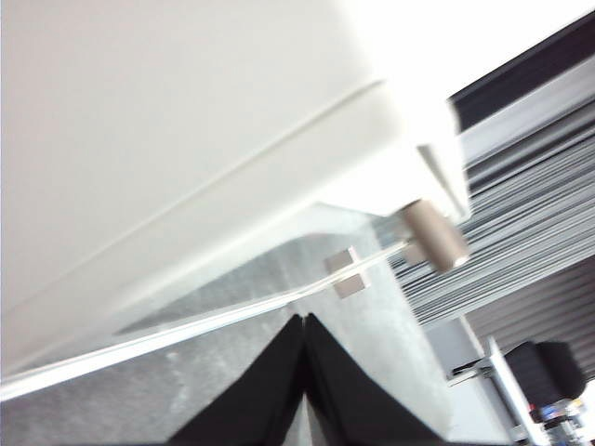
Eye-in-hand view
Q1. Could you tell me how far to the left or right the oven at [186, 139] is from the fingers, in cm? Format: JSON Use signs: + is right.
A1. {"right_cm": -2.6}

